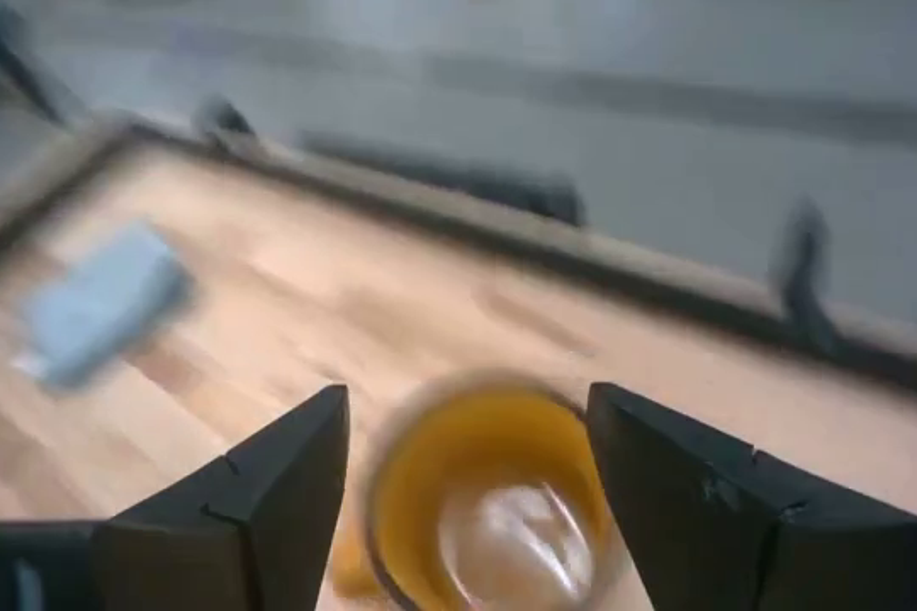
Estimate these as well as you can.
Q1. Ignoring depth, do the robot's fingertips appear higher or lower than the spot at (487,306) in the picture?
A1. lower

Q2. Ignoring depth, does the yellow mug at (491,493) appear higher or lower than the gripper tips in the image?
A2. lower

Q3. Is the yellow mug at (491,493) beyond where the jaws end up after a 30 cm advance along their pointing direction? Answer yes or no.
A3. no

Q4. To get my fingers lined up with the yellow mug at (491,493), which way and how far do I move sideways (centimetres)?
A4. right: 3.4 cm

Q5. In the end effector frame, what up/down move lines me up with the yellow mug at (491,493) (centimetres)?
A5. down: 16.2 cm

